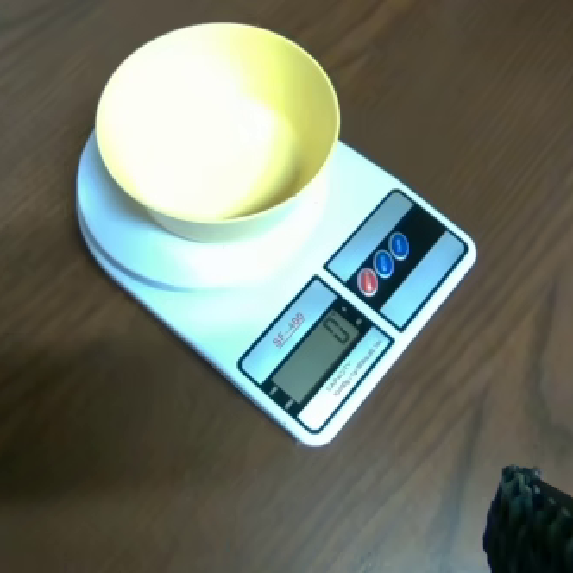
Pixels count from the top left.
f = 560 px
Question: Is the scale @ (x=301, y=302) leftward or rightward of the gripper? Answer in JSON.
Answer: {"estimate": "right"}

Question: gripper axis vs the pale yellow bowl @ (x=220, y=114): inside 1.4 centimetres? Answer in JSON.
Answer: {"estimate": false}

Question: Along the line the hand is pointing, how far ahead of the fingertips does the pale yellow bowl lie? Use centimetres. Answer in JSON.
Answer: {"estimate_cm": 26.1}

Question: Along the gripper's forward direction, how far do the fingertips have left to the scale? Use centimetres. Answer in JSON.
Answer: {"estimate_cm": 20.2}

